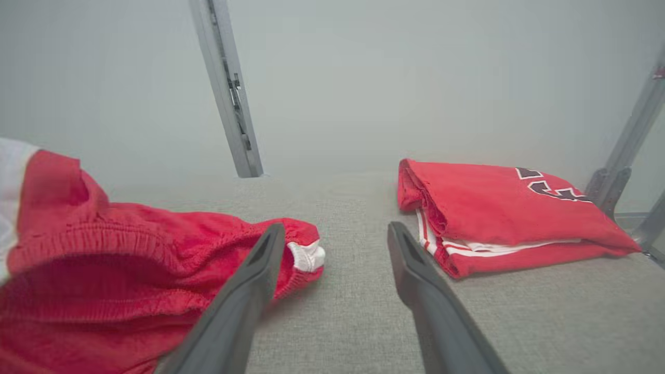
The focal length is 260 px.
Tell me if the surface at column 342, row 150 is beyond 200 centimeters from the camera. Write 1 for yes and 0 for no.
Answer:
0
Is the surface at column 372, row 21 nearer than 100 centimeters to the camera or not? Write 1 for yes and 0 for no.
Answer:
1
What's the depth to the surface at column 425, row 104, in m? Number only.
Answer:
0.630
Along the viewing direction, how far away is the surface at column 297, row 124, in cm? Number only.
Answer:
66.6
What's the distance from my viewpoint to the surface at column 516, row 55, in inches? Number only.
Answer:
22.4
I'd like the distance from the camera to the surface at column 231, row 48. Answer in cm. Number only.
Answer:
58.0
